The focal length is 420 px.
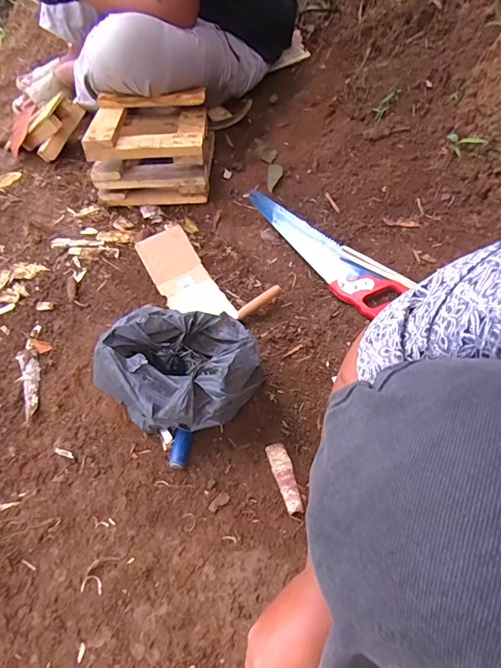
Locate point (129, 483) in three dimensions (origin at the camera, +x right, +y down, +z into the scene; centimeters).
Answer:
(-18.0, 22.2, 63.2)

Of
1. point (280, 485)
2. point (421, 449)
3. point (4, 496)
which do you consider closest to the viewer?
point (421, 449)

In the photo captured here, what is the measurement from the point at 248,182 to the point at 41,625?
91.2 cm

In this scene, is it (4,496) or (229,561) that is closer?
(229,561)

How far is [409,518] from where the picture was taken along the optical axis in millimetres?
142

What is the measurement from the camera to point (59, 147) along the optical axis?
3.736ft

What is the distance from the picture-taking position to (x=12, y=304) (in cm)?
86.8

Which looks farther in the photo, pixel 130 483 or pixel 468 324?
pixel 130 483

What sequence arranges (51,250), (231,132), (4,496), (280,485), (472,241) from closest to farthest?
1. (280,485)
2. (4,496)
3. (472,241)
4. (51,250)
5. (231,132)

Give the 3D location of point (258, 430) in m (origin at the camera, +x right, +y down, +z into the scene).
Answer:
(0.013, 0.149, 0.652)

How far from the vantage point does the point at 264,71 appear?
1.21m

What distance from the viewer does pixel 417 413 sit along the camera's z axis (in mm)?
160

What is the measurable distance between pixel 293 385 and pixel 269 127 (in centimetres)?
75.0

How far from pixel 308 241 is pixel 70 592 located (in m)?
0.71

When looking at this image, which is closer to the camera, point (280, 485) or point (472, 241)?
point (280, 485)

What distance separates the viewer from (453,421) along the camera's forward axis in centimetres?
14.9

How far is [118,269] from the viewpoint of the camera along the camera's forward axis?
88.6cm

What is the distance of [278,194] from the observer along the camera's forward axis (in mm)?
962

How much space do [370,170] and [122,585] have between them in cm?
88.4

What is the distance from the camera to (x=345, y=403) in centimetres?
20.4

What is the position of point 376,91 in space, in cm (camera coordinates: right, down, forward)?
(28.6, -55.3, 96.5)

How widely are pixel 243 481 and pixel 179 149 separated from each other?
669 mm

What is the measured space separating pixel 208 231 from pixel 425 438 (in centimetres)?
83.7
